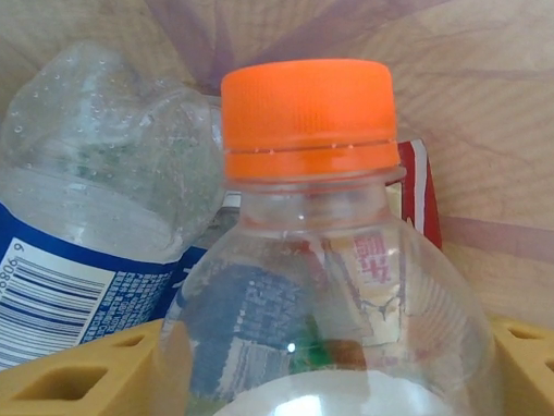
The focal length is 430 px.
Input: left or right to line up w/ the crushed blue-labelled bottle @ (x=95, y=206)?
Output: Left.
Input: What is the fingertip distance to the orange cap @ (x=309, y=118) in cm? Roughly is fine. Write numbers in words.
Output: Five centimetres.
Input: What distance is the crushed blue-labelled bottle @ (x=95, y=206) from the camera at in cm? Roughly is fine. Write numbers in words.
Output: Eleven centimetres.
